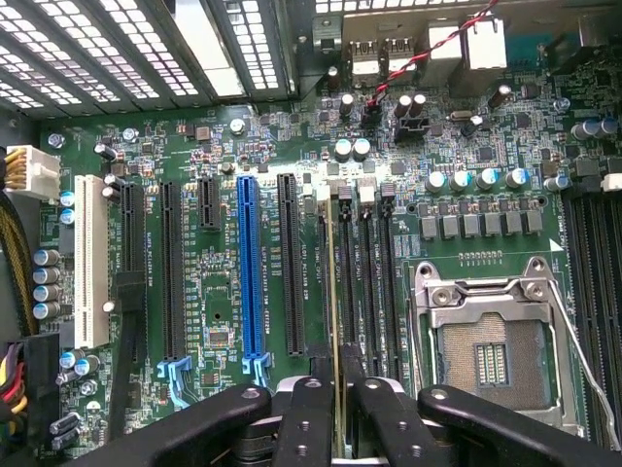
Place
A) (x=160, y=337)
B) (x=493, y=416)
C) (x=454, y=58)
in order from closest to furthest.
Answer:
(x=493, y=416)
(x=454, y=58)
(x=160, y=337)

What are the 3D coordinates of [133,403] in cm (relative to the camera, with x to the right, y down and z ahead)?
(-9.1, 8.5, 19.5)

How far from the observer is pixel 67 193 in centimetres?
19.8

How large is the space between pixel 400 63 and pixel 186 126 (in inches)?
4.60

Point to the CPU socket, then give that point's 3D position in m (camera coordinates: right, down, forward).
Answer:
(491, 360), at (0.089, 0.060, 0.187)

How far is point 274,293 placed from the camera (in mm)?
197

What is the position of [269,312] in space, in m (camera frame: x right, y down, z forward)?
(-0.021, 0.038, 0.196)

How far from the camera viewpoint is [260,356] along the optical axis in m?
0.185

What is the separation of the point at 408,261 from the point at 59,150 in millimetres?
198

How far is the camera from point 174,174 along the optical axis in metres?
0.205

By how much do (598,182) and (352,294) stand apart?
0.419ft

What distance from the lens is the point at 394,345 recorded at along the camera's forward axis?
19.0 cm

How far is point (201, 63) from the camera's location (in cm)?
17.0

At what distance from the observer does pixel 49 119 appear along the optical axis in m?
0.211

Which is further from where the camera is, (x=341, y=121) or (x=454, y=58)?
(x=341, y=121)

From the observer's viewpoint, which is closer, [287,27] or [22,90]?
[287,27]

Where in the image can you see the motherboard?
[224,156]

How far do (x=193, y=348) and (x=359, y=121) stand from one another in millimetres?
147

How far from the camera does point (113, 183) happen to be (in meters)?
0.195

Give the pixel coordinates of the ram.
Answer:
(332, 272)
